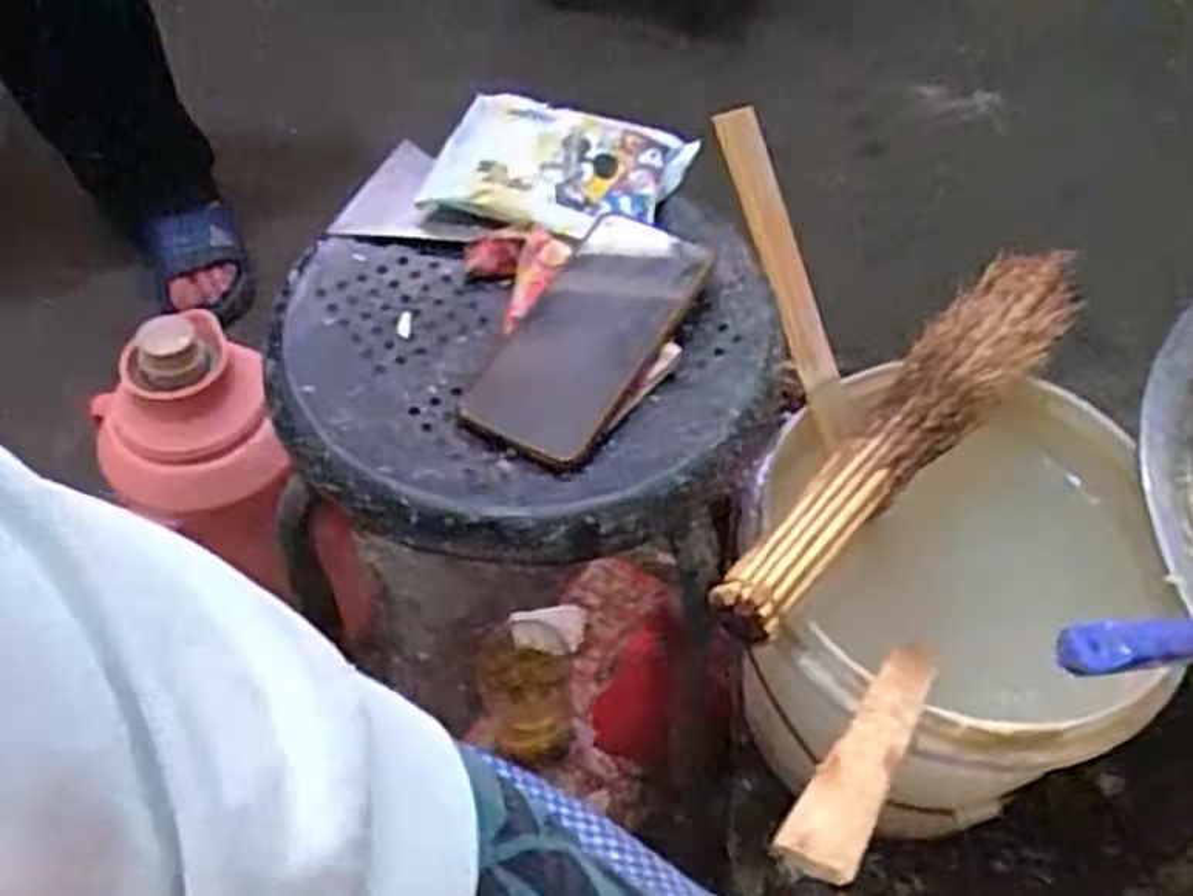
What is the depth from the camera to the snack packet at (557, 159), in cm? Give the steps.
Edges: (443, 145), (671, 194)
True span across the line of sight ≈ 14.4 cm
Apparent span = √((671 − 443)² + (194 − 145)²) = 233 px
Focal length ≈ 1060 px
Distance from the camera = focal length × true span / apparent span = 1060 × 14.4 / 233 = 65.5 cm
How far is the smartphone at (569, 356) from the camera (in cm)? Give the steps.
Edges: (662, 230), (510, 444)
True span across the line of sight ≈ 14.6 cm
Apparent span = √((662 − 510)² + (444 − 230)²) = 262 px
Distance from the camera = focal length × true span / apparent span = 1060 × 14.6 / 262 = 59.1 cm
